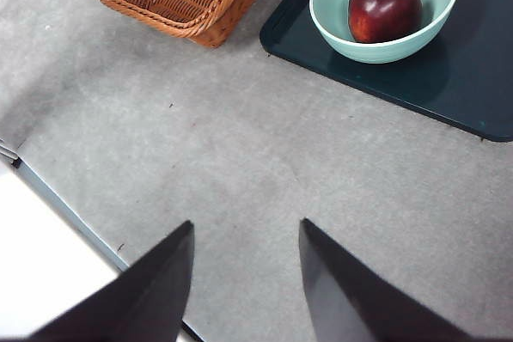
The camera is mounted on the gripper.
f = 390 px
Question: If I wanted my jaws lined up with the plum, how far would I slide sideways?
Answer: 11.6 centimeters to the right.

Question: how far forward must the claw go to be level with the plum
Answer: 23.9 centimeters.

